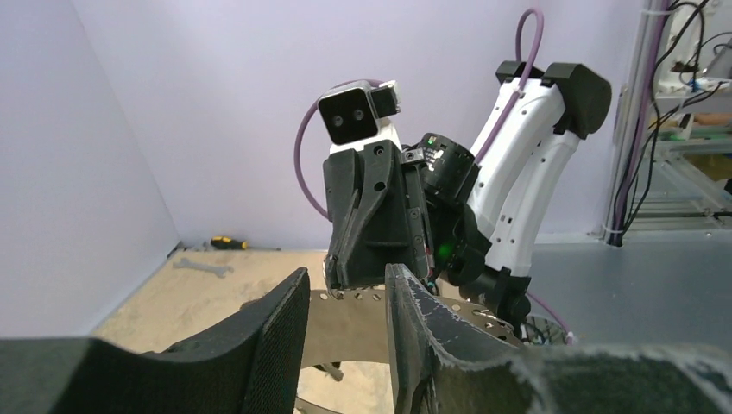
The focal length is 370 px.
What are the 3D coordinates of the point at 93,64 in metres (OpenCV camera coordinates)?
(-0.584, -0.306, 0.769)

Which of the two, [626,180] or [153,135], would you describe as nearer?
[626,180]

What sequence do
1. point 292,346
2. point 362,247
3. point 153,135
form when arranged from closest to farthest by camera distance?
point 292,346 < point 362,247 < point 153,135

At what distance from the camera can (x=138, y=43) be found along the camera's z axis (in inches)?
29.36

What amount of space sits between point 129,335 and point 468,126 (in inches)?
29.77

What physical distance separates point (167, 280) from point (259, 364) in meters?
0.889

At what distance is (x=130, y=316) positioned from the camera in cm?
74.5

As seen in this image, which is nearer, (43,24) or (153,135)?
(43,24)

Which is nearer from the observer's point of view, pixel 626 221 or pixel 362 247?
pixel 362 247

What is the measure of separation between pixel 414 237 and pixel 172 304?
2.273 feet

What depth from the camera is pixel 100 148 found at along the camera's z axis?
77.8cm

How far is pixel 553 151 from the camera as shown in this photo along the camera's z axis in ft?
1.414

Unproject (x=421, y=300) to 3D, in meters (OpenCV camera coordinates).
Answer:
(0.015, 0.027, 0.112)

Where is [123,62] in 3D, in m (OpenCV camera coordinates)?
(-0.524, -0.311, 0.773)

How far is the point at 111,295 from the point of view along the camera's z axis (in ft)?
2.597

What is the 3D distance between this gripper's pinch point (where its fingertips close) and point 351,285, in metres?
0.042

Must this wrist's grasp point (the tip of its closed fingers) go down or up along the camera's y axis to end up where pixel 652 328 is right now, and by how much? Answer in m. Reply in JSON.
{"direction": "down", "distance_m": 0.155}

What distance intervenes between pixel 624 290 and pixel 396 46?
1.905 feet

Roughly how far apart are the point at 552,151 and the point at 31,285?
2.824 feet

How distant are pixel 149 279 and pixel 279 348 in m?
0.911

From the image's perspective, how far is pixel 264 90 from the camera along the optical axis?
74.6cm

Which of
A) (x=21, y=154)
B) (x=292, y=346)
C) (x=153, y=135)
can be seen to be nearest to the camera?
(x=292, y=346)

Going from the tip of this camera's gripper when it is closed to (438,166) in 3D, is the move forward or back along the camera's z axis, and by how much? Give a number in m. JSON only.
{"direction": "forward", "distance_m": 0.191}

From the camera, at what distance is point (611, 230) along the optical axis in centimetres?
73.0

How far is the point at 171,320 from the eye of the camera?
0.718m

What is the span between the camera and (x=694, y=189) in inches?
34.73

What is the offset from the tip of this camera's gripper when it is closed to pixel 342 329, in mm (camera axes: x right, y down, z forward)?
(-7, 35, 36)
